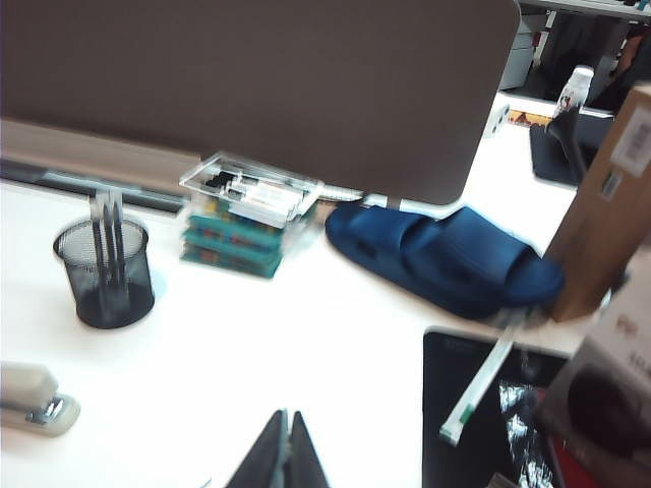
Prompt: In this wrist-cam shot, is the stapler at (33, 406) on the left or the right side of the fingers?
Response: Pretty sure it's left.

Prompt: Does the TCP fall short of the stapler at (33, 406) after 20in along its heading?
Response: No

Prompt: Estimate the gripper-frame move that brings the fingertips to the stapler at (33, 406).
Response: It's 9.8in left, 9.6in down and 7.7in forward in the gripper's frame.

